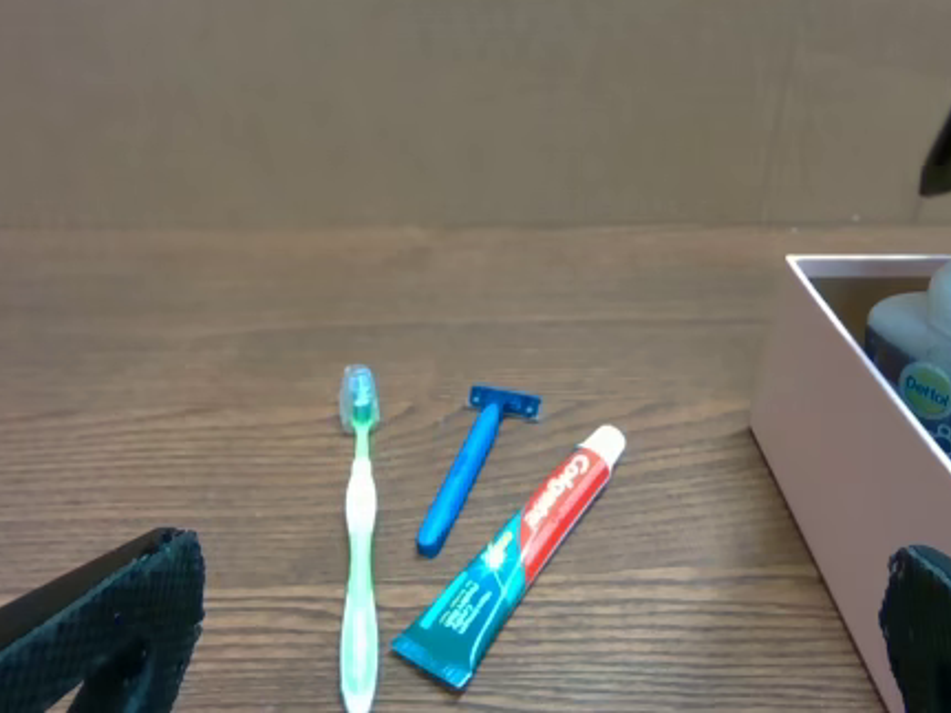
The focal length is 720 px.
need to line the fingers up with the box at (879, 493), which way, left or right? right
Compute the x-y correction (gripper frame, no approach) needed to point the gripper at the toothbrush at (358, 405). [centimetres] 9.3 cm left, 13.1 cm down
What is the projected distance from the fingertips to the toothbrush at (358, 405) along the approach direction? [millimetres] 242 mm
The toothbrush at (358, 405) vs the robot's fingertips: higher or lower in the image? higher
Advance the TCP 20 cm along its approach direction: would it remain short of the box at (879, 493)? no
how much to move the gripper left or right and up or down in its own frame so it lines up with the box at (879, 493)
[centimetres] 12.1 cm right, 9.4 cm down
